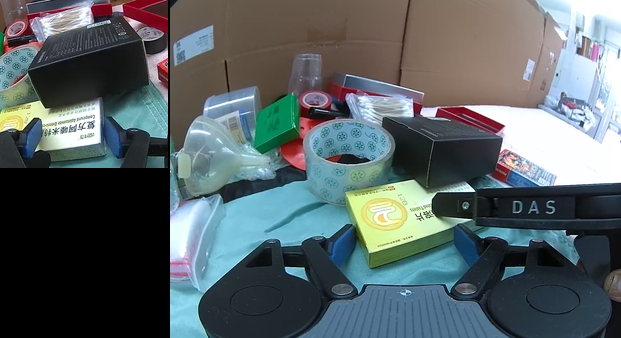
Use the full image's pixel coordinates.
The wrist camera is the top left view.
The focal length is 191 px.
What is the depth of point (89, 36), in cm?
17.8
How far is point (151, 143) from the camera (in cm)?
8.8
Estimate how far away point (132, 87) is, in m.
0.158
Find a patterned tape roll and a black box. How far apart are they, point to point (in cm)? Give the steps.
Patterned tape roll: pixel (10, 77), depth ≈ 27.3 cm
Black box: pixel (91, 64), depth ≈ 15.0 cm
Difference across the image ≈ 10.9 cm
Depth difference = 27.3 - 15.0 = 12.3 cm
Distance = √(difference across the image² + depth difference²) = √(10.9² + 12.3²) = 16.4 cm
